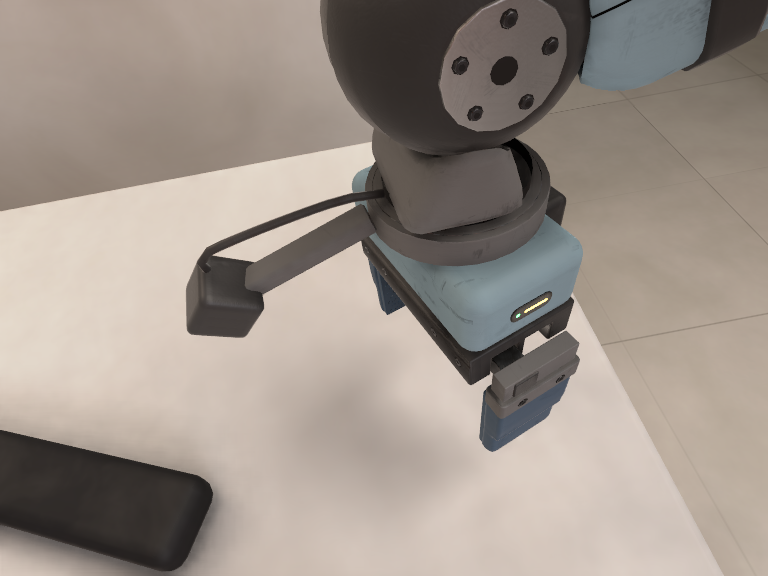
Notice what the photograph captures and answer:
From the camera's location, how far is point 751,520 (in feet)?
3.152

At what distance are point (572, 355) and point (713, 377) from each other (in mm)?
1223

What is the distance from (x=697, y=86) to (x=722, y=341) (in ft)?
4.261

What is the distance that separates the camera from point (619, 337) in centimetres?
126.2

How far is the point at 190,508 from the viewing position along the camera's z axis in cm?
26.7

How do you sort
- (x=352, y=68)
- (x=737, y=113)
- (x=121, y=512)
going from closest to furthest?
(x=352, y=68)
(x=121, y=512)
(x=737, y=113)

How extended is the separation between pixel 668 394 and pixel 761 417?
19.1 centimetres

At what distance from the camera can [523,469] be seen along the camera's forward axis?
11.11 inches

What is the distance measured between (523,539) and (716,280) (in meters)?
1.394

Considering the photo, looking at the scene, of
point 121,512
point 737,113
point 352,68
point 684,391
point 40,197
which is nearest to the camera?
point 352,68

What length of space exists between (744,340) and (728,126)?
99.7 cm

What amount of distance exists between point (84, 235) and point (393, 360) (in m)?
0.350

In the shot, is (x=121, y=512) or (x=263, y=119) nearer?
(x=121, y=512)

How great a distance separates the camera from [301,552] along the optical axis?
0.268m

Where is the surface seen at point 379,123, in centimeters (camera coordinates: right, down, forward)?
(-0.1, -4.7, 13.6)

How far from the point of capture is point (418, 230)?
0.510 ft

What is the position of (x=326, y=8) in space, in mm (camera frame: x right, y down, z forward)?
(-16, -76, 129)

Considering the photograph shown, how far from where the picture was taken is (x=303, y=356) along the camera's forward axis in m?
0.352

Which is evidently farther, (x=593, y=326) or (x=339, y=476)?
(x=593, y=326)

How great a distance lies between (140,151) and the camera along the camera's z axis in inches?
46.46

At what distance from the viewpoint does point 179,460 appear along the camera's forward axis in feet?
1.021

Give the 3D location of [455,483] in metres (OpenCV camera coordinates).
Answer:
(0.042, 0.116, 0.282)

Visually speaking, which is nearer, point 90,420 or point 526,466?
point 526,466
